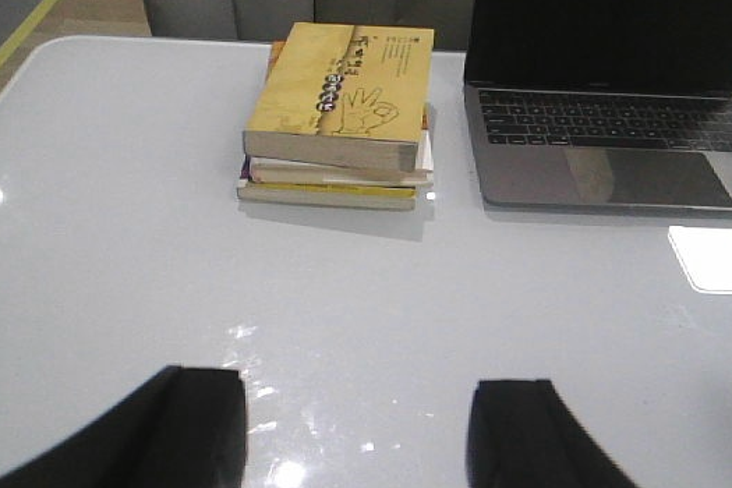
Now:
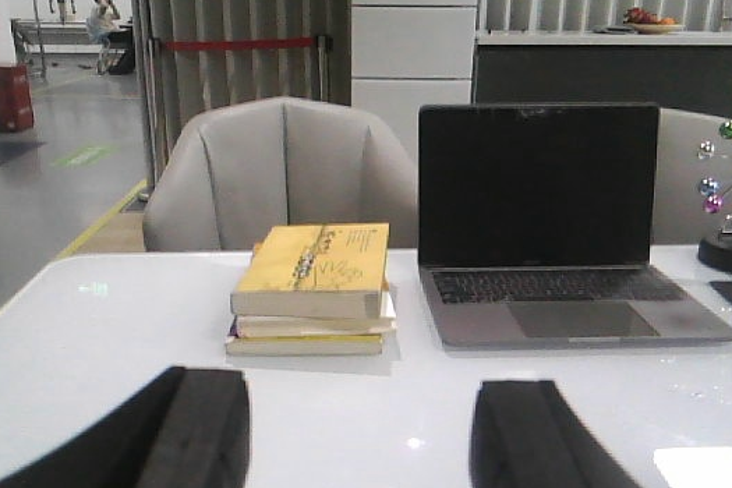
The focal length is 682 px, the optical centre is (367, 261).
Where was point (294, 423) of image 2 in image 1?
[313, 300]
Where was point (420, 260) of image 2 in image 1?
[467, 72]
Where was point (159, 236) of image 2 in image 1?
[162, 8]
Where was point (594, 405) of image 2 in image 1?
[647, 298]
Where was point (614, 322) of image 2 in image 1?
[684, 183]
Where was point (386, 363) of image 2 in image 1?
[419, 223]
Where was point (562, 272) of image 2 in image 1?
[632, 102]
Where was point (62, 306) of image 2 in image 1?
[53, 111]
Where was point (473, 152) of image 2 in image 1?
out of view
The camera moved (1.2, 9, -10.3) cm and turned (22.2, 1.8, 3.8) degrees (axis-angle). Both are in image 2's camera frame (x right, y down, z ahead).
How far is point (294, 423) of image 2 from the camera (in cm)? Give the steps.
Match in image 1: (313, 300)
Lens distortion: small
Without the rotation = (313, 300) rotated by (-22.2, -1.8, -3.8) degrees = (297, 591)
Disparity in y = 591 - 423 = 168 px
Pixels from centre = 591 - 261 = 330 px
Depth = (focal length * move down - pixels from centre * move ahead) / disparity = (682 * 9 - 330 * (-10.3)) / 168 = (6138 - (-3399)) / 168 = 9537 / 168 = 56.8 cm
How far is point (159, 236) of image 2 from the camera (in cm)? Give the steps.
Match in image 1: (162, 8)
Lens distortion: small
Without the rotation = (162, 8) rotated by (-22.2, -1.8, -3.8) degrees = (144, 296)
Disparity in y = 296 - 236 = 60 px
Pixels from centre = 296 - 261 = 35 px
Depth = (focal length * move down - pixels from centre * move ahead) / disparity = (682 * 9 - 35 * (-10.3)) / 60 = (6138 - (-360.5)) / 60 = 6498.5 / 60 = 108.3 cm
